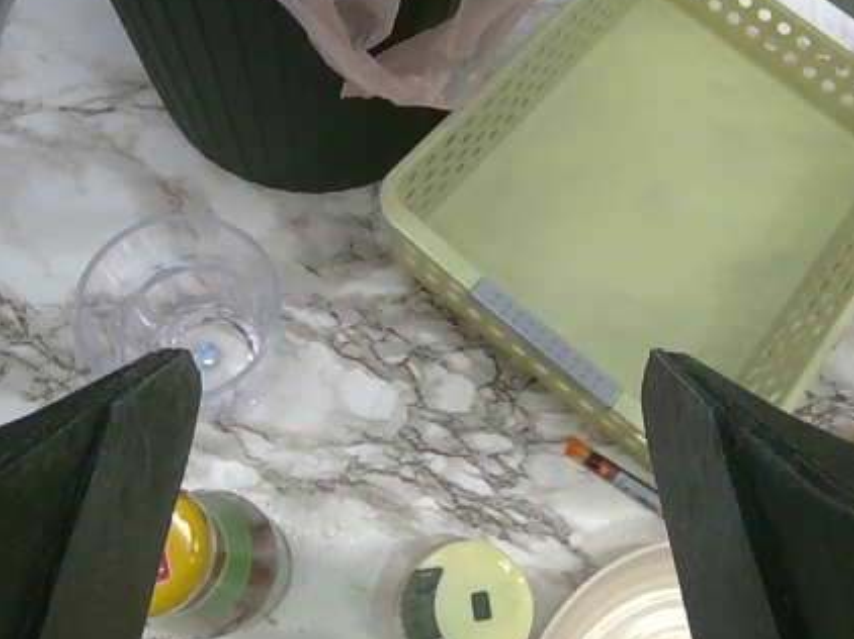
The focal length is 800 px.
closest to claw, the pale-lidded jar @ (468, 607) or the yellow-green jar @ (215, 559): the yellow-green jar
